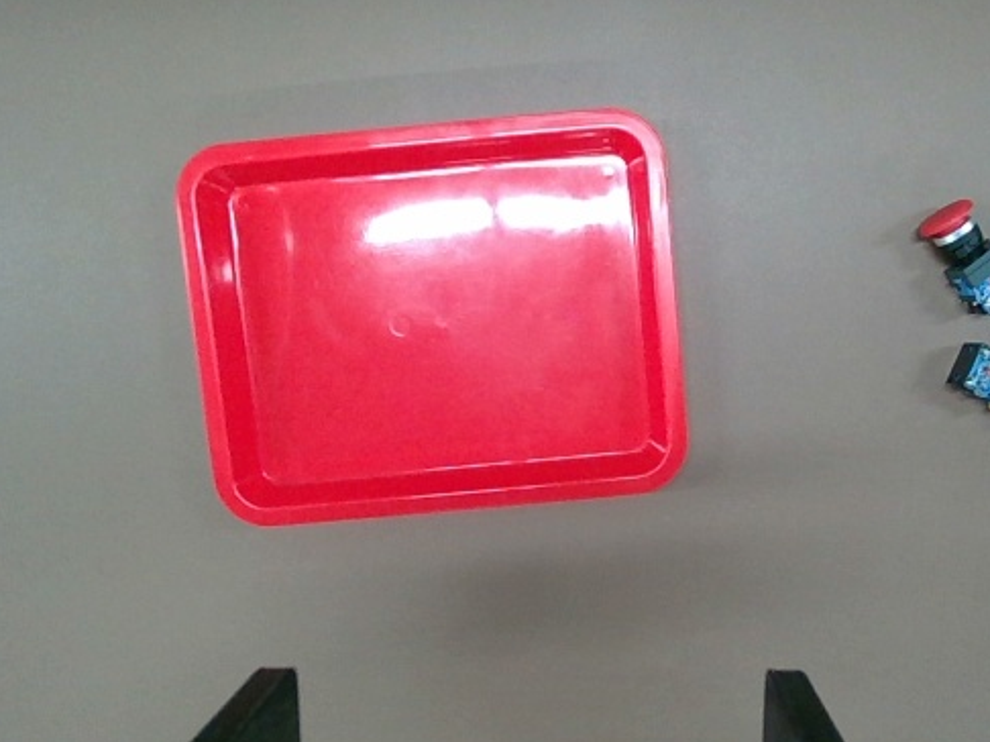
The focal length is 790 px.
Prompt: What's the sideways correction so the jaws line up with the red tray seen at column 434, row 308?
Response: Left by 9.7 cm

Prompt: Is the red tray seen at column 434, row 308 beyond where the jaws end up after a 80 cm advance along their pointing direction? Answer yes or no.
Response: No

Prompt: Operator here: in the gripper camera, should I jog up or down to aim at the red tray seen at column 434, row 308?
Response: Up

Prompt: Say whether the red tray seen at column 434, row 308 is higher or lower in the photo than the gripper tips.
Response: Higher

